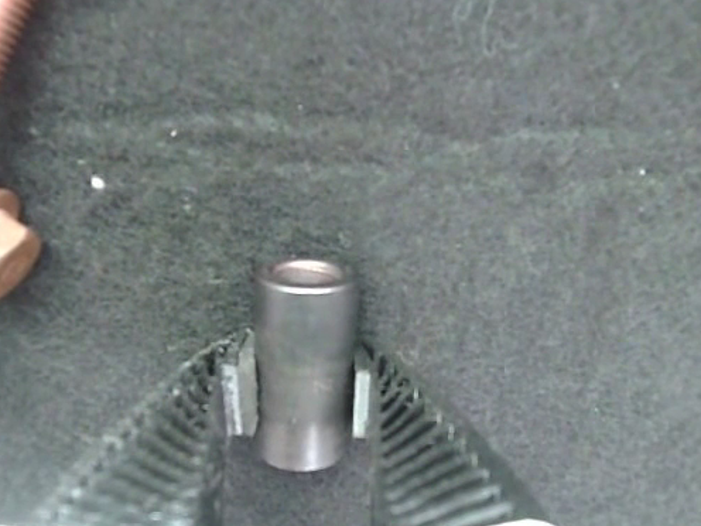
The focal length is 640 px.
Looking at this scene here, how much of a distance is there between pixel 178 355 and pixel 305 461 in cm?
3.2

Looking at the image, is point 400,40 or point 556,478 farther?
point 556,478

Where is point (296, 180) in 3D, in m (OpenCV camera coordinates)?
(-0.009, -0.014, 0.111)

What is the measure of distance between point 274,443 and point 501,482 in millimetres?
44

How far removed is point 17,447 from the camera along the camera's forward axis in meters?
0.131

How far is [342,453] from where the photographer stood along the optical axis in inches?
4.69

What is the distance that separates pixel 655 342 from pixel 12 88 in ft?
0.399

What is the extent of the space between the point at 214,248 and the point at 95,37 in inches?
1.57

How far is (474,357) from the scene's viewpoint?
0.121 m

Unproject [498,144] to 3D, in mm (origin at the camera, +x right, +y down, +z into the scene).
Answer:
(25, -20, 107)

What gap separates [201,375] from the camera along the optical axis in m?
0.108

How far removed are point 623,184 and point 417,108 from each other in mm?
37

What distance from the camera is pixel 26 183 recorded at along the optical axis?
113mm

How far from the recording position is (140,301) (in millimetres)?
120

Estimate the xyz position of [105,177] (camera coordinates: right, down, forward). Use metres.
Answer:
(-0.043, -0.015, 0.112)

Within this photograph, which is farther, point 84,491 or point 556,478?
point 556,478

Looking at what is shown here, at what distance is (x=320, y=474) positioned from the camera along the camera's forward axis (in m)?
0.132

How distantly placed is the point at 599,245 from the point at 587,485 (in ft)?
0.167

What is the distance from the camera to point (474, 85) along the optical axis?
0.342 ft

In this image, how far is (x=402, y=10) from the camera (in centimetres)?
10.1
